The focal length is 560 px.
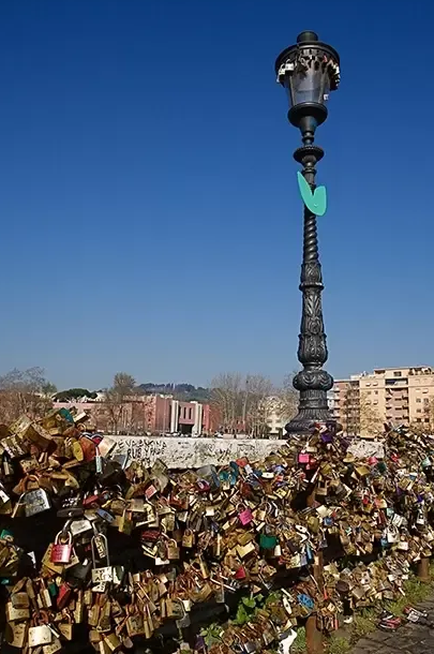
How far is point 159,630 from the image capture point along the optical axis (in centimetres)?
317

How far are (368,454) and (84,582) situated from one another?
5.17 metres

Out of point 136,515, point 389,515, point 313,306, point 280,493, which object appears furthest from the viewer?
point 313,306

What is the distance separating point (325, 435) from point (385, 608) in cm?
194

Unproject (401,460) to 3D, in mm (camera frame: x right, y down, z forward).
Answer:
(2252, 1631, 6841)

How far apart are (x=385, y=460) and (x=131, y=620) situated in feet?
13.6

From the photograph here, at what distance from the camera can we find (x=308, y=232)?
22.6 ft

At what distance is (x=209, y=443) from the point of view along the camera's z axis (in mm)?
5688

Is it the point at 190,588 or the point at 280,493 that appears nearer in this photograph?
the point at 190,588

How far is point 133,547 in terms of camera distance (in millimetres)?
3067

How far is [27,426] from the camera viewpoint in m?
2.53

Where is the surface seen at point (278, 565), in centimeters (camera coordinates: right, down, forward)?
(42, 165, 386)

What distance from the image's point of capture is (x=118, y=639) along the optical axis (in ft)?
9.15

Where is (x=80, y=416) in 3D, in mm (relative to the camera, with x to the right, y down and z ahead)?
(-688, 453, 2843)

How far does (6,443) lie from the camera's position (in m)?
2.47

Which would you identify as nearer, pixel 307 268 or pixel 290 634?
pixel 290 634

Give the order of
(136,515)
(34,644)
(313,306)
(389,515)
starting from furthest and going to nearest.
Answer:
(313,306) > (389,515) > (136,515) > (34,644)

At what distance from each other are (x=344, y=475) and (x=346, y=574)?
0.91 metres

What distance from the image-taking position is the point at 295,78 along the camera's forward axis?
22.4 feet

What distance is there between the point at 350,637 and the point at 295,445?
63.9 inches

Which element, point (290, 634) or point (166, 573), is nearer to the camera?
point (166, 573)

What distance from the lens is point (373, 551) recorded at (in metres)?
5.41

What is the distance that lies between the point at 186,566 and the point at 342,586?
195 centimetres
